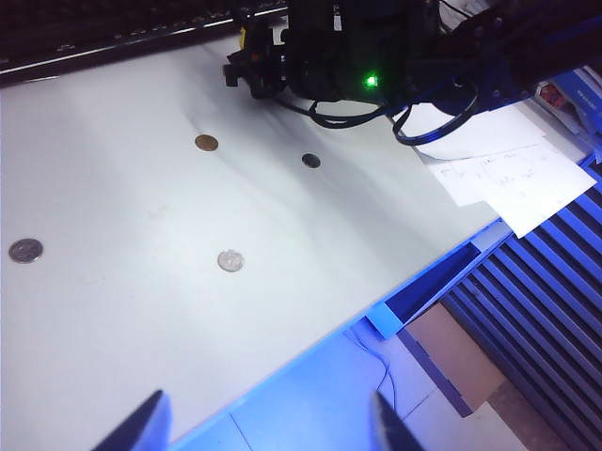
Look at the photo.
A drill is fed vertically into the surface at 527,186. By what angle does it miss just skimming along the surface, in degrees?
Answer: 89 degrees
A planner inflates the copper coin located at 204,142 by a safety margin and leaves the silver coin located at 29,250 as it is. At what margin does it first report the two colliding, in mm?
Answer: 151 mm
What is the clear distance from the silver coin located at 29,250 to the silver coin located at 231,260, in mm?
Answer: 112 mm
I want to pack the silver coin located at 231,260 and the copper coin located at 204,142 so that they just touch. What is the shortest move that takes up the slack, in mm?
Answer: 109 mm
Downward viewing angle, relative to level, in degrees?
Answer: 48 degrees
